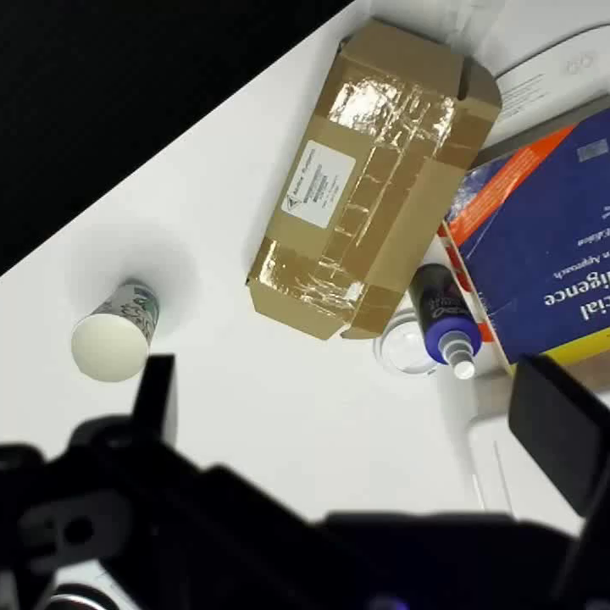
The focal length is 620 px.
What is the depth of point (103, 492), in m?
0.110
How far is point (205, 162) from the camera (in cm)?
67.2
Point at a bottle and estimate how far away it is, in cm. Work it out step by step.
Pixel: (447, 324)
Edges: (423, 333), (468, 310)
Span in the image = √((468 − 423)² + (333 − 310)²) = 51 px
Real span ≈ 4.9 cm
Distance = focal length × real span ÷ span in the image = 620 × 4.9 ÷ 51 = 59.6 cm
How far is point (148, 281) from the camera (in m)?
0.743
